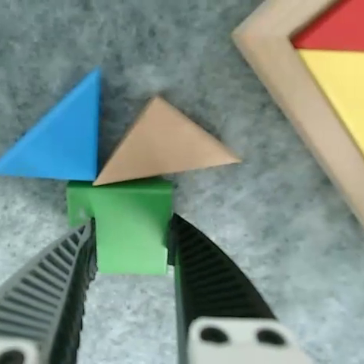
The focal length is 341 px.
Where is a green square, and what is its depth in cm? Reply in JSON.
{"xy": [126, 217], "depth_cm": 11.0}
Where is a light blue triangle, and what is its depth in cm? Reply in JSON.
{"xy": [62, 137], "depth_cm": 9.4}
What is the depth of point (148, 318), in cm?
13.7
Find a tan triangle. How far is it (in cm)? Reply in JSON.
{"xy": [159, 143], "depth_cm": 9.7}
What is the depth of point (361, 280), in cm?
13.7
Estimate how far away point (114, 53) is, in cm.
9.5
